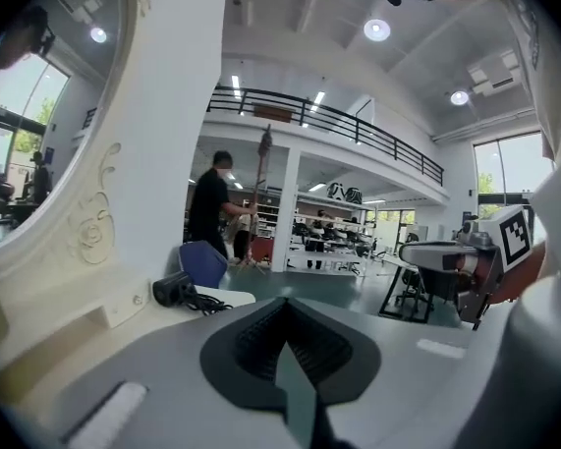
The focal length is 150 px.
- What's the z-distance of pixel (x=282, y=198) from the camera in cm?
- 259 cm
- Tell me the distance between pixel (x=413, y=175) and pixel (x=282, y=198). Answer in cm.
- 340 cm
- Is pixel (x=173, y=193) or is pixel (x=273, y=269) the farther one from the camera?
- pixel (x=273, y=269)
